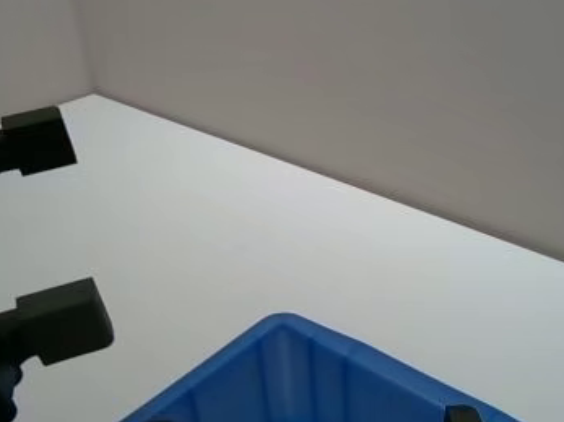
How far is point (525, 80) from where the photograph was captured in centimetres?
46.2

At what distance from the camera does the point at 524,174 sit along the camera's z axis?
0.49 m

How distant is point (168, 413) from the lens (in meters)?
0.29

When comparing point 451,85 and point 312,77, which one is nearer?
point 451,85

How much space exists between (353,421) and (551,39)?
0.29 meters

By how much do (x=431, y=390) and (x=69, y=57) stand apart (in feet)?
2.36

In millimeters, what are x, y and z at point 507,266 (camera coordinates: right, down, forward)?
(171, 43, 481)

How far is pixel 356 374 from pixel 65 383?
0.21 m

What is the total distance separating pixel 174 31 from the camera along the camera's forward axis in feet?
2.37

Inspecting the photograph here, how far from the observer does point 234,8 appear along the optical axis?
640 millimetres

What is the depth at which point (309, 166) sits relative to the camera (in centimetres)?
65.1

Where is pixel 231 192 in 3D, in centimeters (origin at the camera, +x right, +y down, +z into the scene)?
(-4.8, -1.7, 61.6)

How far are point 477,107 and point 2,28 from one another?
0.57 meters

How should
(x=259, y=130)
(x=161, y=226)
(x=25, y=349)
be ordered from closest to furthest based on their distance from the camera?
(x=25, y=349) < (x=161, y=226) < (x=259, y=130)

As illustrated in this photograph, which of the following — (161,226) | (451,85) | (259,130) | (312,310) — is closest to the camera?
(312,310)

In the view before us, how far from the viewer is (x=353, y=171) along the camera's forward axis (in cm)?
61.2

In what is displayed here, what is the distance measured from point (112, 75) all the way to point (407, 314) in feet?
1.84

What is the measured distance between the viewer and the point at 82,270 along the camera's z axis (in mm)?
525

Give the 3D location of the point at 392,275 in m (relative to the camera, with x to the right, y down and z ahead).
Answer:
(0.084, 0.049, 0.485)

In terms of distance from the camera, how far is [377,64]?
54.6cm

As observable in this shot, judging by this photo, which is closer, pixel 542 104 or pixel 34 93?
pixel 542 104

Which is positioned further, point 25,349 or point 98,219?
point 98,219

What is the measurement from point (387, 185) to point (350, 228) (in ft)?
0.22
